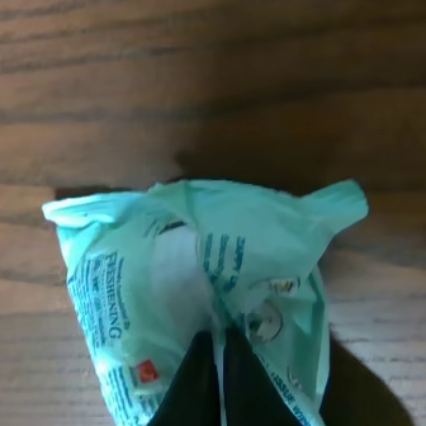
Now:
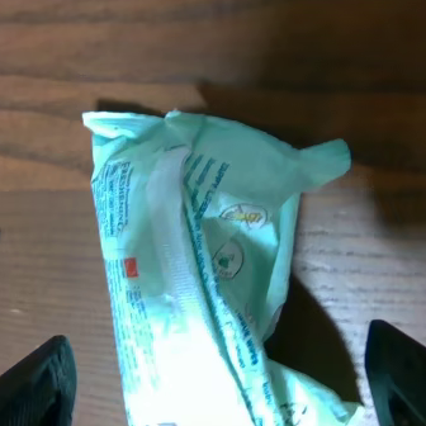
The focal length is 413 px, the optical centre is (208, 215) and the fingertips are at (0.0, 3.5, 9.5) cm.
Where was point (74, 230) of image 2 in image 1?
[62, 356]
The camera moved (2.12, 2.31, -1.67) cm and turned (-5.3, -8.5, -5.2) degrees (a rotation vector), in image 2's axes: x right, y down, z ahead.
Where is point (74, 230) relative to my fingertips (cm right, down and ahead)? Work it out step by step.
In image 1: (62, 356)
Lens distortion: small
With the camera's turn undone = (62, 356) rotated by (5.3, 8.5, 5.2) degrees = (121, 300)
Disparity in y = 300 - 230 = 70 px
Pixels from centre = 300 - 215 = 85 px
Depth = (focal length * move down - pixels from centre * move ahead) / disparity = (413 * 2.31 - 85 * (-1.67)) / 70 = (954.03 - (-141.95)) / 70 = 1095.98 / 70 = 15.7 cm
Right of the camera = (x - centre x) * depth / focal length = (74 - 208) * 15.7 / 413 = -5.1 cm
Down from the camera = (y - centre y) * depth / focal length = (230 - 215) * 15.7 / 413 = 0.6 cm
Offset = (right, down, depth) - fingertips = (-5.1, 0.6, 15.7) - (0.0, 3.5, 9.5) = (-5.1, -2.9, 6.2) cm
Between the fingers? no
